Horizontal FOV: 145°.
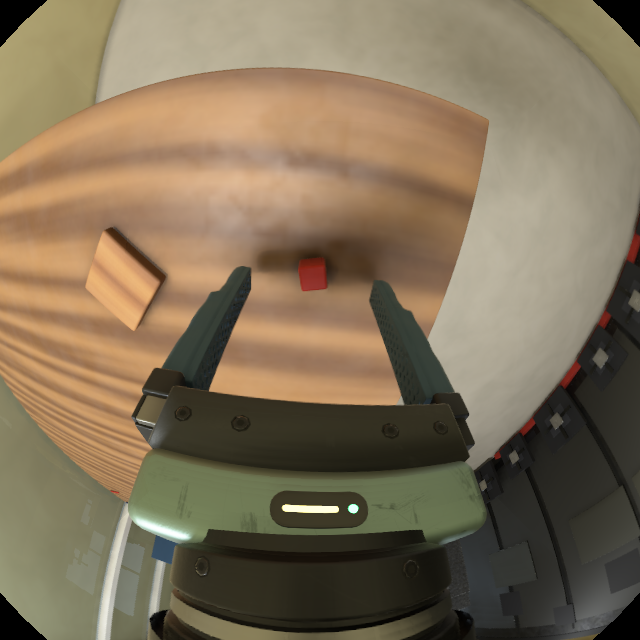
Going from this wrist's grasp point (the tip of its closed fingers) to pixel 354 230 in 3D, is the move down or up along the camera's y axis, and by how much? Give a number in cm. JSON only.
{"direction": "up", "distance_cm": 4.1}

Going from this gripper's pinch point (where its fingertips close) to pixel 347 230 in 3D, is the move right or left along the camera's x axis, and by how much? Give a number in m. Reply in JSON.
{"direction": "right", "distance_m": 0.025}

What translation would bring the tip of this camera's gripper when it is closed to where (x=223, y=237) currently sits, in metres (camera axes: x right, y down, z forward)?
(-0.067, -0.038, 0.008)

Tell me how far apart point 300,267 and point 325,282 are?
0.81 inches

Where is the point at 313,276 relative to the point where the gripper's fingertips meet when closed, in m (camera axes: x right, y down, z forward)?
(0.001, -0.006, 0.008)

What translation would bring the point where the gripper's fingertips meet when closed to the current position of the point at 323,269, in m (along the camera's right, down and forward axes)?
(0.008, -0.011, 0.005)

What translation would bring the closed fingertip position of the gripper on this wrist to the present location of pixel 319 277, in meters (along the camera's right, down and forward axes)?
(0.005, -0.006, 0.008)

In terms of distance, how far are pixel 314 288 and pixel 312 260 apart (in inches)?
0.82

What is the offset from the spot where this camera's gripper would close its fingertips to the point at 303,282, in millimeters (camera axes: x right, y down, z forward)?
(-6, -2, 10)

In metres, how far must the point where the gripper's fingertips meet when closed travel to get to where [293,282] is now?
0.035

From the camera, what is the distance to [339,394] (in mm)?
271

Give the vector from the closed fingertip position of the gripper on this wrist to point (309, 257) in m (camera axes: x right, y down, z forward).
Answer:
(-0.003, -0.023, 0.019)

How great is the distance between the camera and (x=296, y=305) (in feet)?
0.684

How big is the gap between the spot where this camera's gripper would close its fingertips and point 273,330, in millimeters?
74

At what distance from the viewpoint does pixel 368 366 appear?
24.9 centimetres

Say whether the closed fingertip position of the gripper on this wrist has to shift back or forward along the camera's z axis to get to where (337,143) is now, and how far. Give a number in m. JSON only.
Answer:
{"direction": "back", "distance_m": 0.026}

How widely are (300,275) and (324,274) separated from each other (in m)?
0.017

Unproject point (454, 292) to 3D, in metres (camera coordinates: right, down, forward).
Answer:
(0.623, -0.127, 1.056)

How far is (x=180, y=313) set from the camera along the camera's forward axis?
8.28 inches

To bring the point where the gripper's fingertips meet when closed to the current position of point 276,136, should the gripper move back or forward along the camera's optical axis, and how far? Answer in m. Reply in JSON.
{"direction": "back", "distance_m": 0.030}
